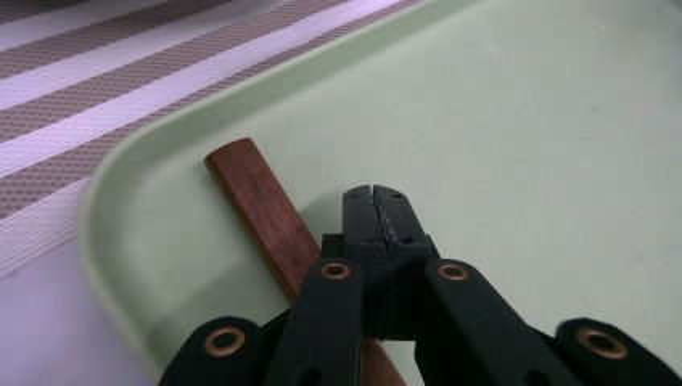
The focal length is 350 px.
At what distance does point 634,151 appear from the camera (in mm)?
172

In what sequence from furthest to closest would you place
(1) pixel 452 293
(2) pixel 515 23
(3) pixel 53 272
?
1. (2) pixel 515 23
2. (3) pixel 53 272
3. (1) pixel 452 293

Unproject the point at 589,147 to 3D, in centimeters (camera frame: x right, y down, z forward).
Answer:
(11.9, -2.2, 16.5)

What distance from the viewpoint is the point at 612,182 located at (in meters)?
0.159

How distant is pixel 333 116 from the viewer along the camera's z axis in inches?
5.32

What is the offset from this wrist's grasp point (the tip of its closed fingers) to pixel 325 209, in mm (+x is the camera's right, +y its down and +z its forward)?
(-15, -2, 5)

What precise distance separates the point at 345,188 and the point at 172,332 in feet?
0.222

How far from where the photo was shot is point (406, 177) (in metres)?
0.132

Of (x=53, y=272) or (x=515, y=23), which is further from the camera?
(x=515, y=23)

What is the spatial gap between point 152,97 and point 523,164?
0.489ft

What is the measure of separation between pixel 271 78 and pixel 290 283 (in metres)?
0.073

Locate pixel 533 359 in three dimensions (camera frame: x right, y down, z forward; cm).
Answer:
(2.7, 2.3, 4.9)

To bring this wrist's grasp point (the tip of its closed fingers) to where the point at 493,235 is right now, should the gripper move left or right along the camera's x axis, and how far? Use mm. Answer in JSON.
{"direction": "right", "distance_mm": 47}

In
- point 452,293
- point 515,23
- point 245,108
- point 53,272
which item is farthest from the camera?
point 515,23

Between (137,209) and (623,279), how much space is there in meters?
0.178

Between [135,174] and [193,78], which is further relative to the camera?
[193,78]

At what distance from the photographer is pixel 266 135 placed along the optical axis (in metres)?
0.124

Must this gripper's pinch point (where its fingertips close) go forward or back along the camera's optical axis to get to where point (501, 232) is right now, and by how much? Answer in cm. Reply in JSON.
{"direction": "forward", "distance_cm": 1.8}

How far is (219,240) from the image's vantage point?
0.106 metres

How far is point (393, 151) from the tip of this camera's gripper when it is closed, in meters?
0.034

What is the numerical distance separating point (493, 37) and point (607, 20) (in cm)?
10.2

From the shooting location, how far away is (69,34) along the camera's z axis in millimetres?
125

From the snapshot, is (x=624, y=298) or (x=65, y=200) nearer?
(x=65, y=200)

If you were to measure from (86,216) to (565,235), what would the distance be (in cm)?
16.4

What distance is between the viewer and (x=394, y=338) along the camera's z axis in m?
0.080

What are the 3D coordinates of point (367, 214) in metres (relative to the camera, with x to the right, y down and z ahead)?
(0.007, 0.005, 0.087)

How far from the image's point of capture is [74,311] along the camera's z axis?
90mm
